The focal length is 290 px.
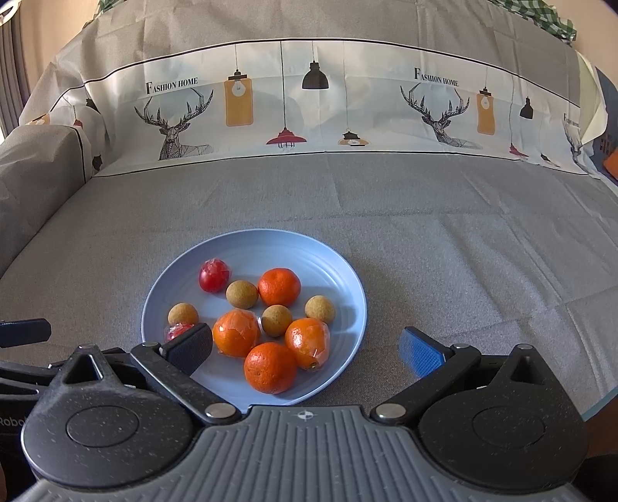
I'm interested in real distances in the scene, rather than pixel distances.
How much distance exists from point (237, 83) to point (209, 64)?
8.0 cm

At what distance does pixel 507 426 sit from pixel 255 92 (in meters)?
0.653

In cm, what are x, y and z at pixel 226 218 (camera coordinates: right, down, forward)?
(-10.7, -5.5, 37.5)

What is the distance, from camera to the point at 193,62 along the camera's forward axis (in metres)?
0.489

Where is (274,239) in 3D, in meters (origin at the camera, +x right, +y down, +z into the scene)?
(-0.034, -0.022, 0.308)

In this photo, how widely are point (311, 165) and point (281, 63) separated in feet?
0.864

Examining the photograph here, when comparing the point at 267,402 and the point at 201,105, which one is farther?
the point at 201,105

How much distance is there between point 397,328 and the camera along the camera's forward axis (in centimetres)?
24.5

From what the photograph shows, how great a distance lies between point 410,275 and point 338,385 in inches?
5.74

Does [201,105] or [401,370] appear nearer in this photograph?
[401,370]

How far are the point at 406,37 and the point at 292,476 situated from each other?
0.740m

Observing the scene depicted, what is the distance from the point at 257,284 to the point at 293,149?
341 millimetres

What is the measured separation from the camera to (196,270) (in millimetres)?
285

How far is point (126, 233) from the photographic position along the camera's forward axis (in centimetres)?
35.6

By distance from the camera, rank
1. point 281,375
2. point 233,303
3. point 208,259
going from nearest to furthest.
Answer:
point 281,375 < point 233,303 < point 208,259

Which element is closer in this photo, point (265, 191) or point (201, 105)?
point (265, 191)

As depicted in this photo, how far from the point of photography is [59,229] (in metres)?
0.352

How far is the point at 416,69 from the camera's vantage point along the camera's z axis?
1.723ft

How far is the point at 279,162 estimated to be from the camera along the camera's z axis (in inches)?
19.42

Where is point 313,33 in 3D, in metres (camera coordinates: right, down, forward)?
(0.014, -0.485, 0.481)

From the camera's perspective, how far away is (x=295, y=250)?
0.303 metres

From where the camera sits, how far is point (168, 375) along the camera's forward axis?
2.78 inches

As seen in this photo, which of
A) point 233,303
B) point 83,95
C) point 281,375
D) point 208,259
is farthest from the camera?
point 83,95
